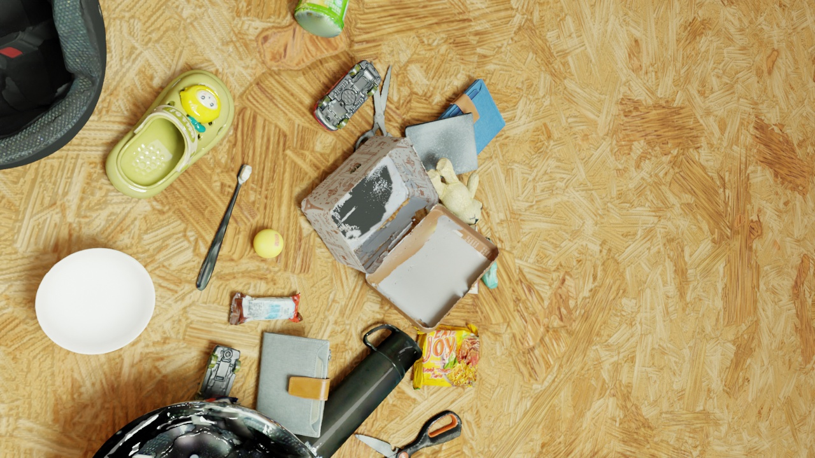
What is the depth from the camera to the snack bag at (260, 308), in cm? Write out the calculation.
Opposite edges: (229, 317), (302, 317)
Real size across the line of sight ≈ 10.2 cm
Apparent size = 302 − 229 = 73 px
Focal length ≈ 580 px
Distance = focal length × real size ÷ apparent size = 580 × 10.2 ÷ 73 = 81.0 cm
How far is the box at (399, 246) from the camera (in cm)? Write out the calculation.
Opposite edges: (341, 164), (464, 296)
Real size across the line of sight ≈ 26.8 cm
Apparent size = √((464 − 341)² + (296 − 164)²) = 180 px
Distance = focal length × real size ÷ apparent size = 580 × 26.8 ÷ 180 = 86.4 cm
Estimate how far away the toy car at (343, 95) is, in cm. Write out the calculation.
Opposite edges: (320, 123), (375, 68)
Real size across the line of sight ≈ 11.6 cm
Apparent size = √((375 − 320)² + (123 − 68)²) = 78 px
Distance = focal length × real size ÷ apparent size = 580 × 11.6 ÷ 78 = 86.3 cm
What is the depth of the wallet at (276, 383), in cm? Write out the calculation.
Opposite edges: (303, 337), (293, 433)
Real size across the line of sight ≈ 13.2 cm
Apparent size = √((303 − 293)² + (433 − 337)²) = 97 px
Distance = focal length × real size ÷ apparent size = 580 × 13.2 ÷ 97 = 78.9 cm
